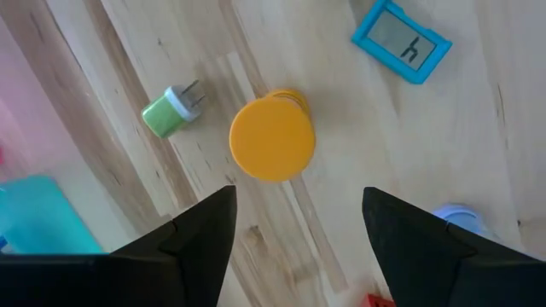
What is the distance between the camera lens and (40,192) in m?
0.253

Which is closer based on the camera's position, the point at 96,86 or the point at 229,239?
the point at 229,239

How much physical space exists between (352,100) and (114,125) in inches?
8.31

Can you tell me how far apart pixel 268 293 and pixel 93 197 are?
20.1 centimetres

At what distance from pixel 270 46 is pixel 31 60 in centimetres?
20.9

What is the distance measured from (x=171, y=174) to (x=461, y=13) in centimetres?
27.1

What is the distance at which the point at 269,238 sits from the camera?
10.51 inches

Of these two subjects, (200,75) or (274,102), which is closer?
(274,102)

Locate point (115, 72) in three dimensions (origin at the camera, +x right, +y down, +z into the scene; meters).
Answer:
(-0.137, -0.072, 0.235)

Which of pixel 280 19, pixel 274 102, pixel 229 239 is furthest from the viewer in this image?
pixel 280 19

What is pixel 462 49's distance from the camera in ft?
0.685

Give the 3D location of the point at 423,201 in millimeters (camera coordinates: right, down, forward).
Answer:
(132, 41, 244)

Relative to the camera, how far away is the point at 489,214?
242 millimetres

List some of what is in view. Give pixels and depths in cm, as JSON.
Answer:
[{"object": "green plug adapter", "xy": [171, 111], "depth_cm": 21.1}, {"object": "yellow-capped sand timer", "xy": [272, 136], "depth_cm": 13.8}]

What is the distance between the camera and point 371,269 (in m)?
0.267

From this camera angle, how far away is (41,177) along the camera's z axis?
0.266m

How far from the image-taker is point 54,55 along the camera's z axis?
0.236 meters

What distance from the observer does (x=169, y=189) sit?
0.859 ft
